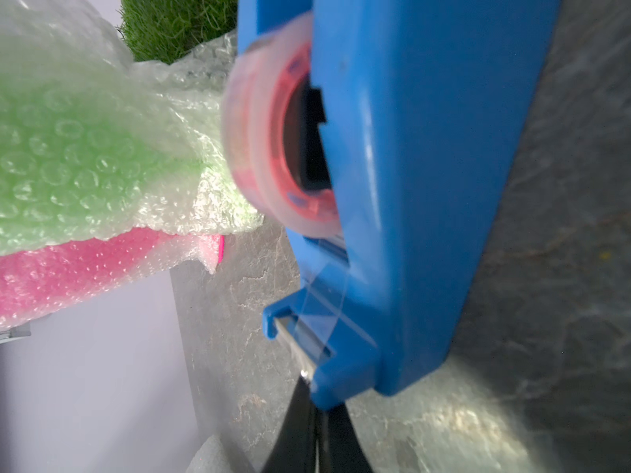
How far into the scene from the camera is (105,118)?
4.76 inches

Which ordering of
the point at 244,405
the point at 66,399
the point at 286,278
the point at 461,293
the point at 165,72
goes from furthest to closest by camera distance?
the point at 66,399
the point at 244,405
the point at 286,278
the point at 165,72
the point at 461,293

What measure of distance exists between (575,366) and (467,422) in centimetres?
3.8

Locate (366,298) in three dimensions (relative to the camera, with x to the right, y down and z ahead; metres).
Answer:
(0.013, 0.015, 0.068)

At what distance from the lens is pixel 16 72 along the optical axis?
0.331 feet

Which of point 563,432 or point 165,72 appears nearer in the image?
point 563,432

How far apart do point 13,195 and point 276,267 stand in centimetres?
12.6

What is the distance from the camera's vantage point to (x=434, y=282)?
0.07m

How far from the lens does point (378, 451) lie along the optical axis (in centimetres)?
12.2

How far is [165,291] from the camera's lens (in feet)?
2.53

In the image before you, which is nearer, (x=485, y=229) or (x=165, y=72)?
(x=485, y=229)

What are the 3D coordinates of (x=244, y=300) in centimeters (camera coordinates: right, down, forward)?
(-6.6, 5.5, 24.7)

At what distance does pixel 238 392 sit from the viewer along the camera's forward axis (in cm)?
30.5

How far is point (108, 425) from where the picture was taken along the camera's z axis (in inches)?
25.57

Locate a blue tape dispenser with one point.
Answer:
[425,204]

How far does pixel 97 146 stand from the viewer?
0.12m

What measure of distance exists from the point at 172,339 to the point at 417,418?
0.81 metres

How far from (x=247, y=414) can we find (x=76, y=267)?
208mm
